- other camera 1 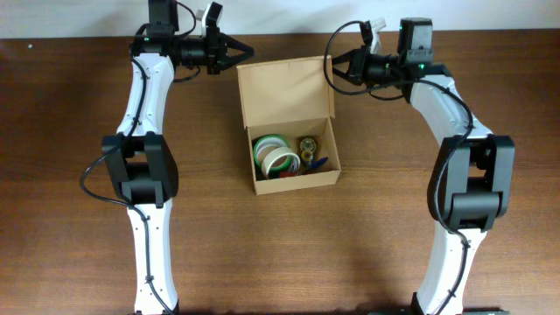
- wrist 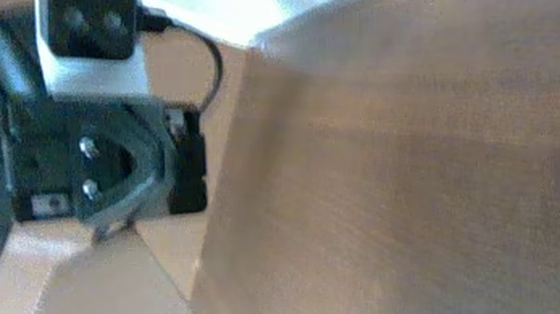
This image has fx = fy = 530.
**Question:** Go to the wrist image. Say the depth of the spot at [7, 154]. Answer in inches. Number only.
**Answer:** 11.3

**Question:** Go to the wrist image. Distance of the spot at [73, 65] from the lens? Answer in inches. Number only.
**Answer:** 11.7

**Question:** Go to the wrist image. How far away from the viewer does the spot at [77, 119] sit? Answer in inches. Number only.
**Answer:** 11.0

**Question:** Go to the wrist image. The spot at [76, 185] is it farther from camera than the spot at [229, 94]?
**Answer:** No.

